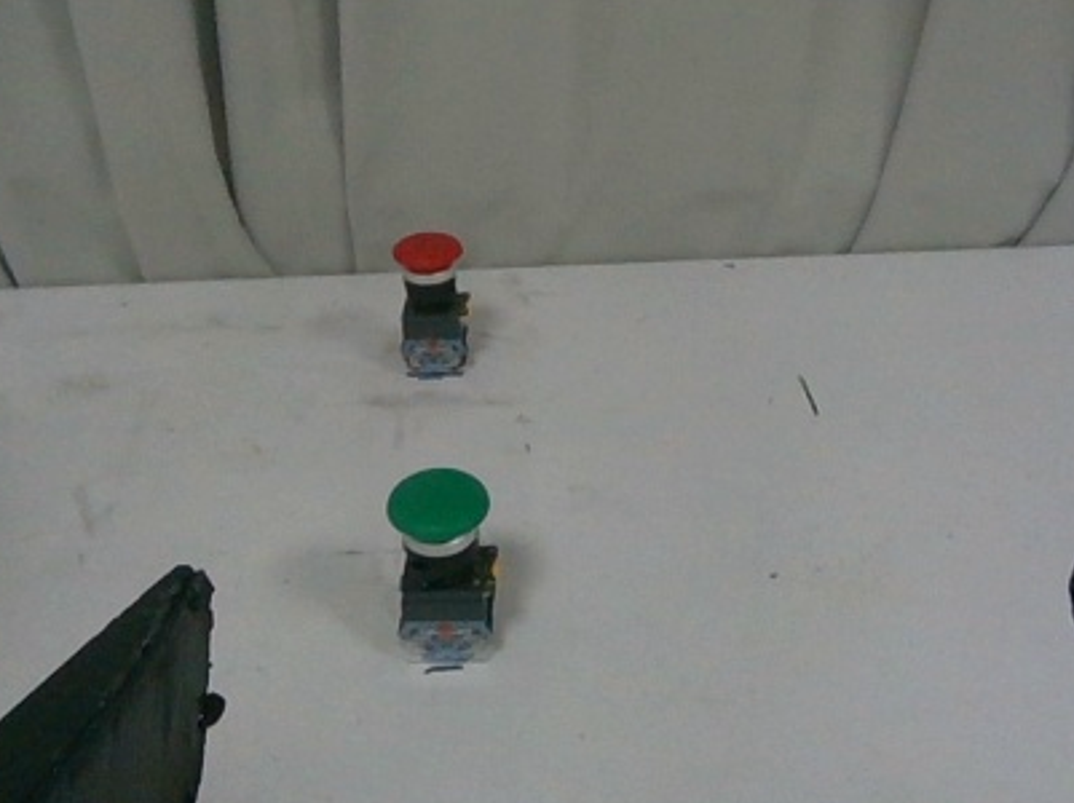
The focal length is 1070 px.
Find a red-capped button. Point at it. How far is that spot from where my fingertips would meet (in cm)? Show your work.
Where the fingertips would meet: pixel (601, 570), depth ~ 10.0 cm
Red-capped button: pixel (424, 252), depth ~ 57.2 cm
Forward = object depth - fingertip depth = 57.2 - 10.0 = 47.2 cm
Right of the fingertips ~ -5.8 cm
Down from the fingertips ~ -6.4 cm
Total distance = sqrt(forward**2 + right**2 + down**2) = sqrt(47.2**2 + (-5.8)**2 + (-6.4)**2) = 48.0 cm
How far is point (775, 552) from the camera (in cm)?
47.6
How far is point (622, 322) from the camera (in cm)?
64.8
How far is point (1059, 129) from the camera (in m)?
0.66
